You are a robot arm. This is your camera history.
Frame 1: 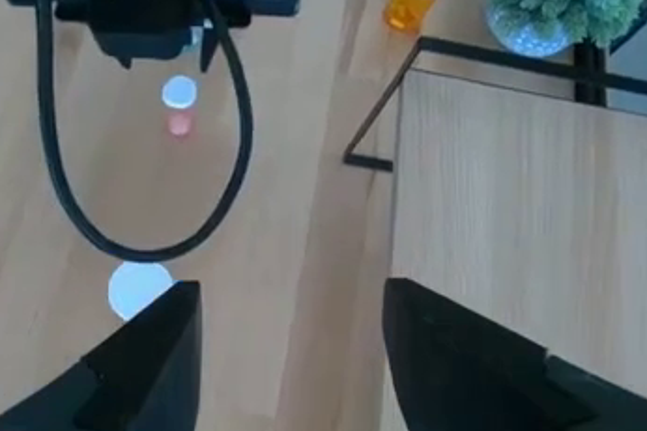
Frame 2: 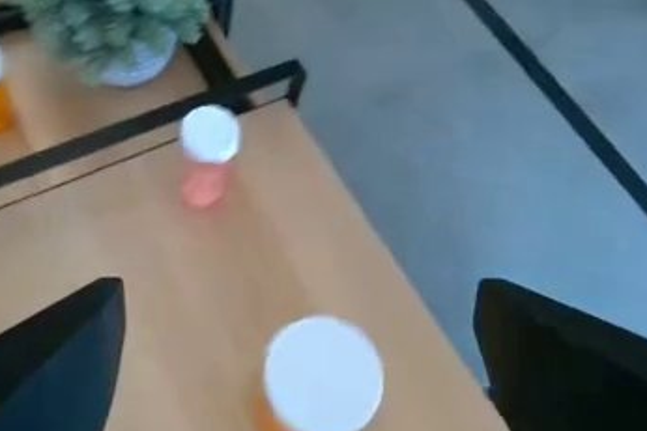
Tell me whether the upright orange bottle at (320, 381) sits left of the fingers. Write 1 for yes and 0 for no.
0
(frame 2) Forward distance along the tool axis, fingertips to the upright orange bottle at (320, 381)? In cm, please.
9.3
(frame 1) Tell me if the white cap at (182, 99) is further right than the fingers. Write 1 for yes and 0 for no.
0
